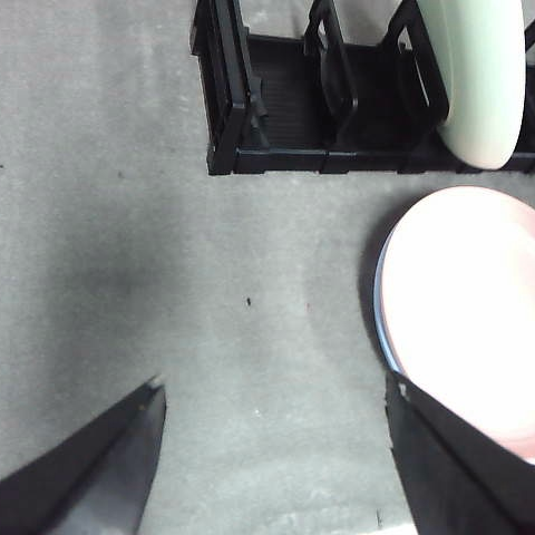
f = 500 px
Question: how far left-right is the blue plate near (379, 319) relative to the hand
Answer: From here, 6.8 cm right.

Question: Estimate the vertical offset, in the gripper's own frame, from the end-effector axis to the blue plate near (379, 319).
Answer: The up/down offset of the blue plate near (379, 319) from the tool axis, in the end effector's frame, is 8.1 cm down.

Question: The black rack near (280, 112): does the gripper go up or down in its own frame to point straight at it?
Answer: For pointing at the black rack near (280, 112), the required vertical shift in the gripper frame is up.

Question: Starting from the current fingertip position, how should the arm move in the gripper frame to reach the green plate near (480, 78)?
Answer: 11.9 cm right, 7.1 cm up and 21.5 cm forward, relative to the hand.

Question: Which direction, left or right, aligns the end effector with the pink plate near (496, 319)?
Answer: Easy: right.

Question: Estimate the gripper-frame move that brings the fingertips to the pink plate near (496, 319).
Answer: In the gripper frame, the offset from the fingertips to the pink plate near (496, 319) is 16.8 cm right, 10.3 cm down and 24.7 cm forward.

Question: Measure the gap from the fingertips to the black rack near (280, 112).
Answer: I estimate 30.5 cm.

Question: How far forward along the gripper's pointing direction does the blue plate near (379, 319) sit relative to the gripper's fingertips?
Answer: Looks like 20.4 cm.

